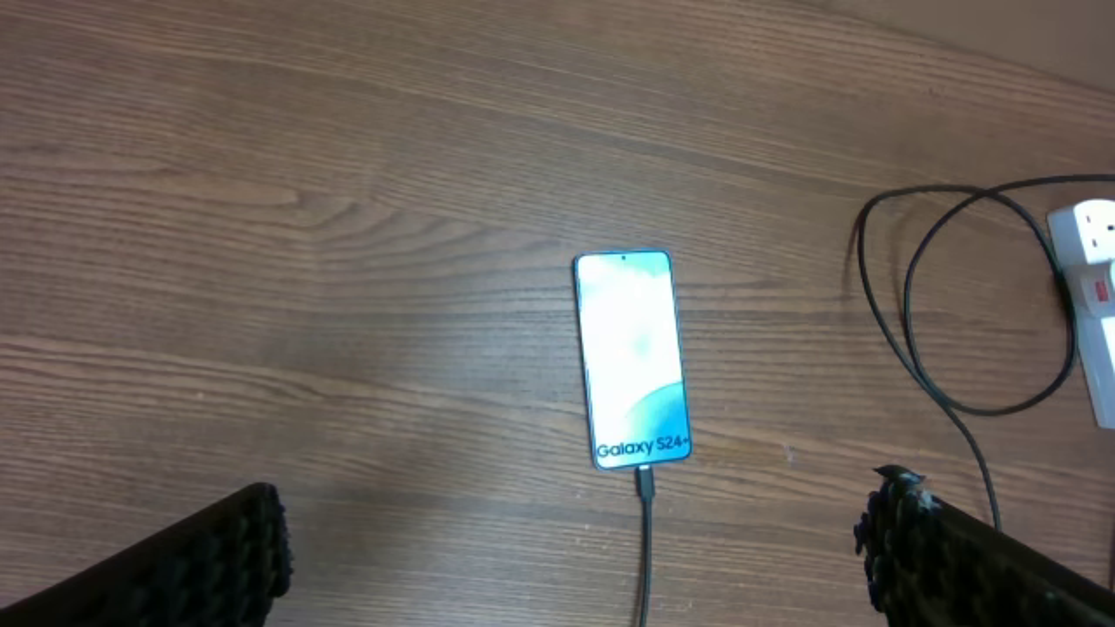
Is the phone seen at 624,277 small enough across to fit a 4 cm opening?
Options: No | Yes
No
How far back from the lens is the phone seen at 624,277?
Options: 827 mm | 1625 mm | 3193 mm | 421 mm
421 mm
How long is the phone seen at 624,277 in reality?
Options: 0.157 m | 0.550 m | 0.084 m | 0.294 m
0.157 m
